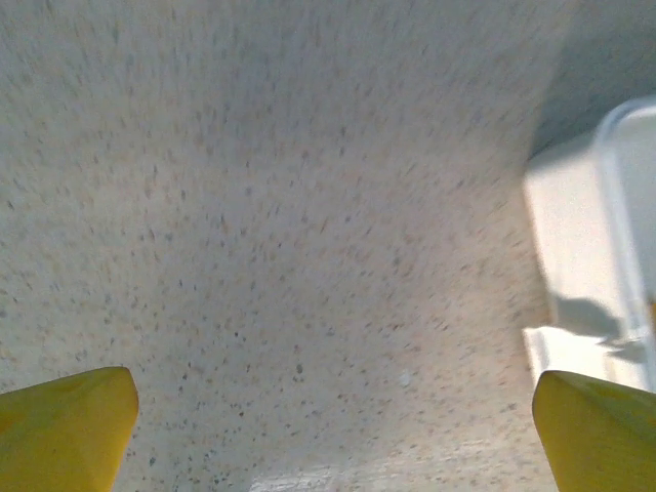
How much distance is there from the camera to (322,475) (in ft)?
0.760

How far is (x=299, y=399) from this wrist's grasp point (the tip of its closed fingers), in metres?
0.149

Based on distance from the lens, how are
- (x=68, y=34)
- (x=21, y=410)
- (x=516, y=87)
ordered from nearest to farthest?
(x=21, y=410), (x=68, y=34), (x=516, y=87)

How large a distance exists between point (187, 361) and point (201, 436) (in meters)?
0.043

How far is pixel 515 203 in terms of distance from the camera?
0.251m

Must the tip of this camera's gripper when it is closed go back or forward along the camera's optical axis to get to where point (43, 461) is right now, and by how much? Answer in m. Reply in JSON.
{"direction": "back", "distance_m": 0.027}

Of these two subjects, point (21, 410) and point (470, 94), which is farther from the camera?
point (470, 94)

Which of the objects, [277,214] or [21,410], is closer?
[21,410]

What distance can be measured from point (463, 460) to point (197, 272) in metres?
0.197

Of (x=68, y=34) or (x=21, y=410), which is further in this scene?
(x=68, y=34)

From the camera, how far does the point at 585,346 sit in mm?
200

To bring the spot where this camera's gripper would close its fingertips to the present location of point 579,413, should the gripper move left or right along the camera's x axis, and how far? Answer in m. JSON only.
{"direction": "right", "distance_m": 0.048}

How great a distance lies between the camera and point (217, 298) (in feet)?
0.740

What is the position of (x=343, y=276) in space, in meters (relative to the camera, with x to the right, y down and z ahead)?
(0.009, 0.018, 0.236)

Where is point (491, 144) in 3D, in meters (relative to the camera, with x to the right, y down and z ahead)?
(0.103, -0.064, 0.250)

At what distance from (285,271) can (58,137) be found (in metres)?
0.143

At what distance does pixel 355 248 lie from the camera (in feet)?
0.777

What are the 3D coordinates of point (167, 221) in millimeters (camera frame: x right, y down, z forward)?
(-90, -13, 223)

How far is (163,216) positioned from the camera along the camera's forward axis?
8.75 inches

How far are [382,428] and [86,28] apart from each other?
28.4cm

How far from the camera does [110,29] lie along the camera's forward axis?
0.220m

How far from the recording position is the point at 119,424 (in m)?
0.088

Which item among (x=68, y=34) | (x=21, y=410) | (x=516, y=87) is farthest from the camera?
(x=516, y=87)

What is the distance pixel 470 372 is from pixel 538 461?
74 mm

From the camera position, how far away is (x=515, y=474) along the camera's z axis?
24.8cm

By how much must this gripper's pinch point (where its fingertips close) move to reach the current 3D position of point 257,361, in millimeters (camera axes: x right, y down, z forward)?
(-41, 32, 135)

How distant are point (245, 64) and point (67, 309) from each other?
16.9 cm
